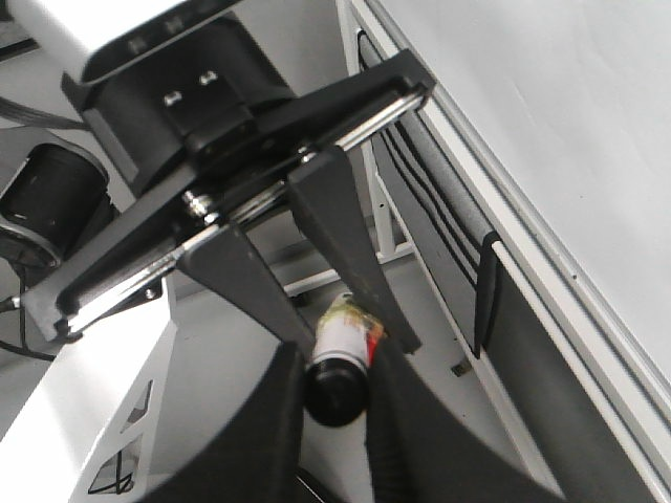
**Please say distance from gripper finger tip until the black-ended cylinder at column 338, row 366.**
1.9 centimetres.

